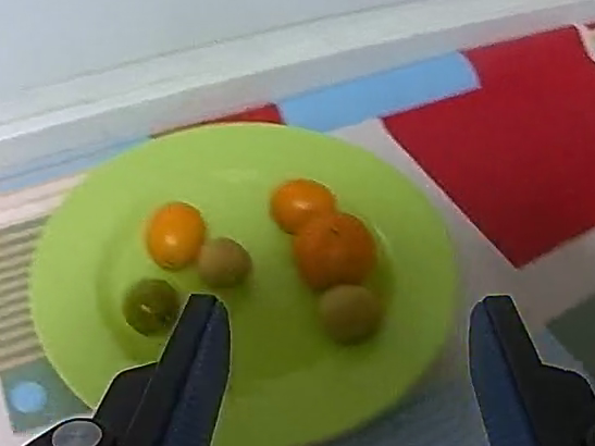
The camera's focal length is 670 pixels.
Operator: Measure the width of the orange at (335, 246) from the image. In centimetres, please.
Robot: 4.0 centimetres
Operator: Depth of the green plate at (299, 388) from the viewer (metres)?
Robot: Somewhere near 0.285 metres.
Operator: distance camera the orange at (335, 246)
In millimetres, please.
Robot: That's 324 millimetres.
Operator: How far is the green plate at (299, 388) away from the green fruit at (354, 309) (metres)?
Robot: They're about 0.046 metres apart.
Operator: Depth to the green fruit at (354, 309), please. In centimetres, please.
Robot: Around 30.6 centimetres.
